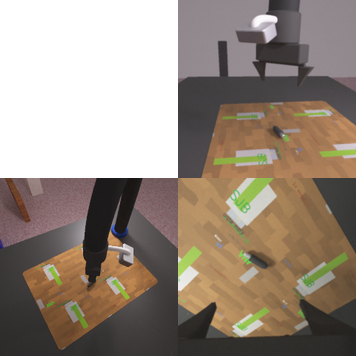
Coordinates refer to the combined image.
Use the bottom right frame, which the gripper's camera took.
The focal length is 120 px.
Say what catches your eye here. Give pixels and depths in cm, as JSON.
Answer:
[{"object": "plug", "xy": [256, 261], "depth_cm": 22.3}]

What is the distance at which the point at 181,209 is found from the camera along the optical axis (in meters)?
0.18

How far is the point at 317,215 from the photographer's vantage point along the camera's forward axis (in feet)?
0.71

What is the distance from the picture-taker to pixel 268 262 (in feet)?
0.80

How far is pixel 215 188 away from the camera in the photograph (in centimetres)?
17.8

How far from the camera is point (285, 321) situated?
0.32 metres

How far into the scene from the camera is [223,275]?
0.24 m

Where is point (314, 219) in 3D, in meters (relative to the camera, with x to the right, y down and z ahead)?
(0.084, -0.085, 0.218)

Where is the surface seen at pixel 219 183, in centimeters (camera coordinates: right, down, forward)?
(-7.5, -13.2, 17.6)

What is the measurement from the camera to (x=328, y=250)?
24.7 cm

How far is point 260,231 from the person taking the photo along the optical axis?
21.5 cm
